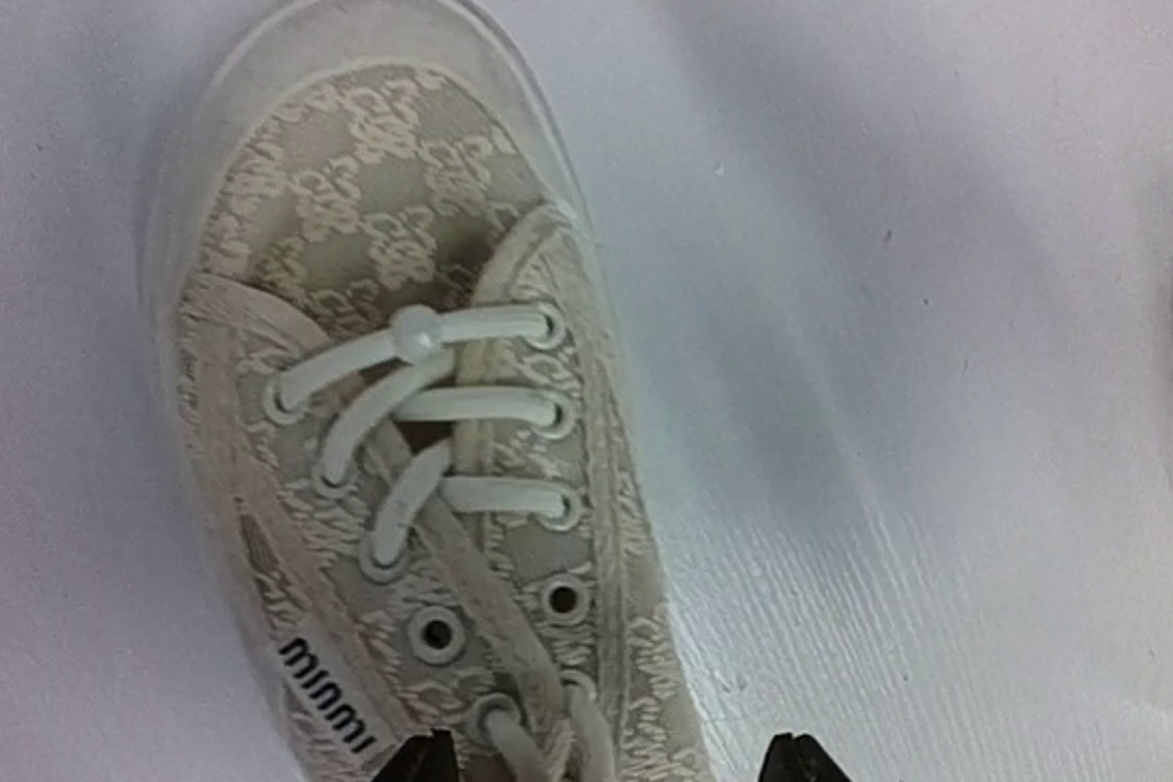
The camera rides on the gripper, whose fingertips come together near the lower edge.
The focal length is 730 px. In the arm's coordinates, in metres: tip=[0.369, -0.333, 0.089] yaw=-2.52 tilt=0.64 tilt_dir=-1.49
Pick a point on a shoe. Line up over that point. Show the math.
Shoe: pixel (392, 388)
Going straight down, the gripper lands at: (572, 713)
Gap right in the picture ≈ -0.029 m
Gap up in the picture ≈ 0.055 m
Picture right, in the arm's axes = (cos(yaw), sin(yaw)) = (cos(-2.52), sin(-2.52)) = (-0.813, -0.582)
Picture up, in the arm's axes = (-sin(yaw), cos(yaw)) = (0.582, -0.813)
Move = gap right × picture right + gap up × picture up = -0.029 × (-0.813, -0.582) + 0.055 × (0.582, -0.813) = (0.056, -0.028) m
New position = tip + move = (0.369, -0.333) + (0.056, -0.028) = (0.425, -0.361) m
Length of the move = √(0.056² + (-0.028)²) = 0.063 m
Lined up before the move (within 0.02 m)? 0.063 ≥ 0.02, so no
